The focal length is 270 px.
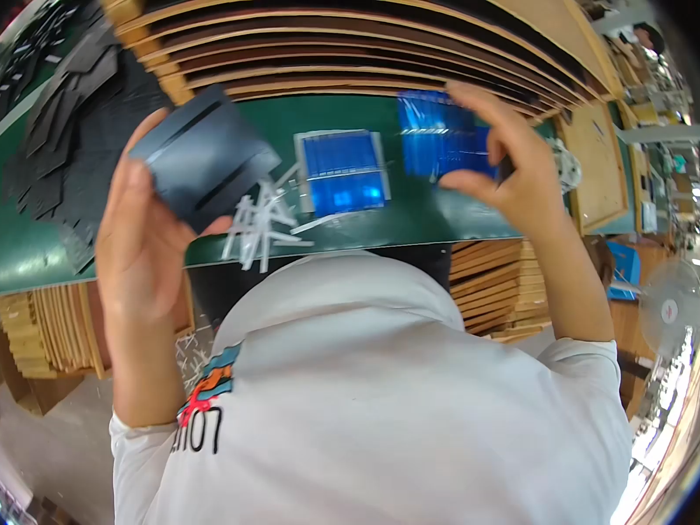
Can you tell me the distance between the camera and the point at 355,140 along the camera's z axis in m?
0.238

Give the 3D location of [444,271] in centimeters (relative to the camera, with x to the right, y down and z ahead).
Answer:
(17.2, 1.6, 47.1)

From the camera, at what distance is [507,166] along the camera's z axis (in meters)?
0.168

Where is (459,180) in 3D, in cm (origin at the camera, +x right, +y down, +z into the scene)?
(8.5, -6.3, 18.9)

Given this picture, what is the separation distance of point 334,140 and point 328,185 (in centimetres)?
4.5

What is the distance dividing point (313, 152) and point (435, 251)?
0.301 metres

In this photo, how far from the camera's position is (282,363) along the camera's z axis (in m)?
0.161

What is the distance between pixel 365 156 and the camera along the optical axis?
0.242 m

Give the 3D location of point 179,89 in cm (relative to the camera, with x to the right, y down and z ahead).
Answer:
(-14.3, -15.2, 16.1)

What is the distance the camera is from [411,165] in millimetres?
200

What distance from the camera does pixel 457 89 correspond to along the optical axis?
0.154 meters

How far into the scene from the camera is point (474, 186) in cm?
18.3

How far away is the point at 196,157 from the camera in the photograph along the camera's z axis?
5.70 inches

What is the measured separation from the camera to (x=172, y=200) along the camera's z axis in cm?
14.7
